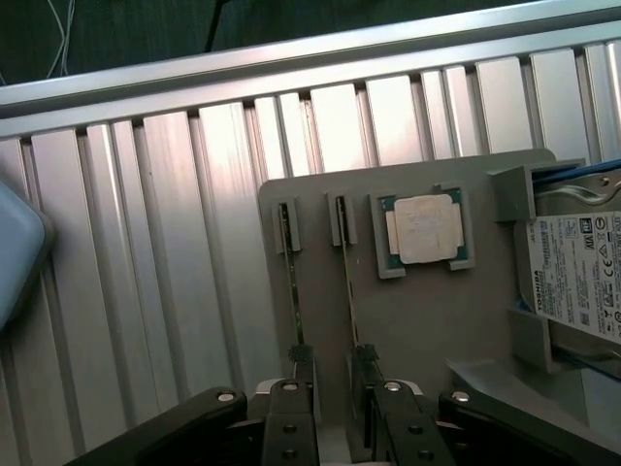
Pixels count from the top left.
pixel 112,421 camera range (millimeters) ... 269
depth to pixel 171,67 (millimeters) ... 268
the slotted grey plastic holder at 417,330 / pixel 145,115 distance (millimeters) ... 245
the slotted grey plastic holder at 417,330 camera depth (millimeters) ... 263
pixel 232,216-pixel 531,436 closer to camera ... pixel 531,436
pixel 138,263 distance from lens (millimeters) ... 269
lens-to-pixel 145,115 distance (millimeters) ... 272
3D dist pixel 232,216 to pixel 112,421 (millimeters) ... 170
